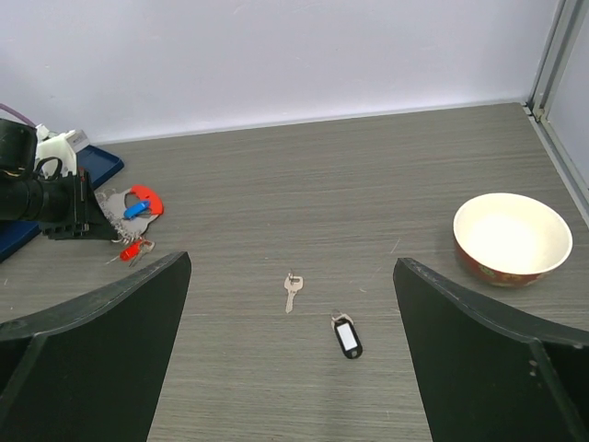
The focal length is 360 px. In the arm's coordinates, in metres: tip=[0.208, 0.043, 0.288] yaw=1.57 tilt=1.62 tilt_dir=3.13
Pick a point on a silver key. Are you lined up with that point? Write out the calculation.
Silver key: pixel (293, 283)
Spot straight below the gripper: (352, 430)
Error right in the image ~ -0.059 m
Error up in the image ~ 0.174 m
Image right, in the arm's axes = (cos(yaw), sin(yaw)) = (cos(1.57), sin(1.57)) = (0.001, 1.000)
Image up, in the arm's axes = (-sin(yaw), cos(yaw)) = (-1.000, 0.001)
Move = error right * image right + error up * image up = -0.059 * (0.001, 1.000) + 0.174 * (-1.000, 0.001) = (-0.174, -0.059) m
Target = tip + move = (0.208, 0.043) + (-0.174, -0.059) = (0.034, -0.016) m
Length of the move = sqrt((-0.174)**2 + (-0.059)**2) = 0.184 m
Lined up (within 0.02 m)? 0.184 >= 0.02, so no
